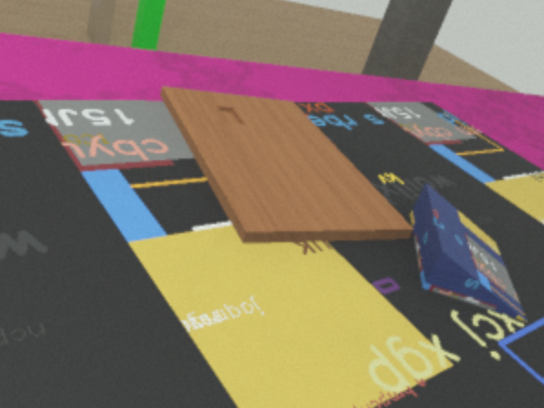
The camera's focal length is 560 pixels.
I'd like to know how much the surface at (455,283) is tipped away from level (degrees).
90 degrees
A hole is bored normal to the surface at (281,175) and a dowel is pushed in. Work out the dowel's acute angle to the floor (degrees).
90 degrees
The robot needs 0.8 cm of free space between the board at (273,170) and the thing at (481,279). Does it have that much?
nope
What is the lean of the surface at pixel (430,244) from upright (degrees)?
1 degree
